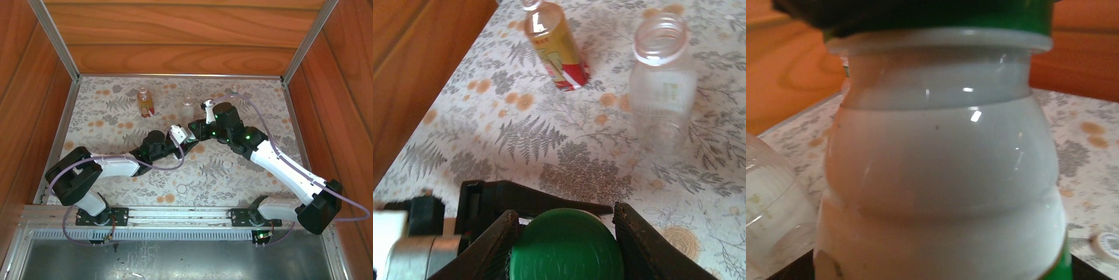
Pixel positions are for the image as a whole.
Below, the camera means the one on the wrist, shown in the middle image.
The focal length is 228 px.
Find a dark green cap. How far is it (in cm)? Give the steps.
Pixel: (565, 248)
Edges: (514, 244), (617, 244)
Apparent size = 617 - 514 = 103 px
Real size: about 3.7 cm
Depth = focal length * real size / apparent size = 228 * 3.7 / 103 = 8.2 cm
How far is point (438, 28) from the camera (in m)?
0.632
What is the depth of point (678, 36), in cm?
16.8
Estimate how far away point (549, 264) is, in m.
0.079
